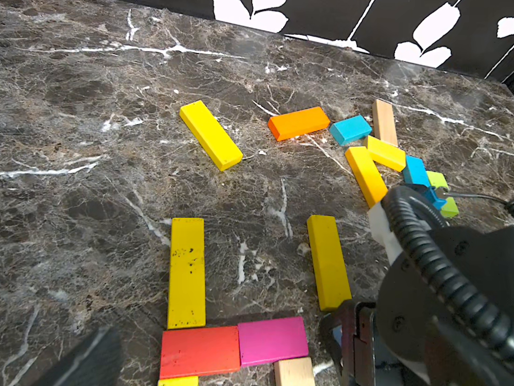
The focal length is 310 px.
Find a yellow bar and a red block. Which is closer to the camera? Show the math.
Yellow bar: pixel (187, 228), depth ≈ 29.4 cm
Red block: pixel (196, 350), depth ≈ 24.2 cm
Comparison: 24.2 < 29.4
Closer: red block
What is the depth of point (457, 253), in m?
0.12
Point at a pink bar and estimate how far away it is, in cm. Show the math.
Pixel: (271, 341)
Opposite edges: (239, 345), (306, 337)
Apparent size = √((306 − 239)² + (345 − 337)²) = 67 px
Real size ≈ 5.9 cm
Depth = focal length × real size ÷ apparent size = 310 × 5.9 ÷ 67 = 27.3 cm
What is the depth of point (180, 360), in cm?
23.5
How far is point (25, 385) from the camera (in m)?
0.21
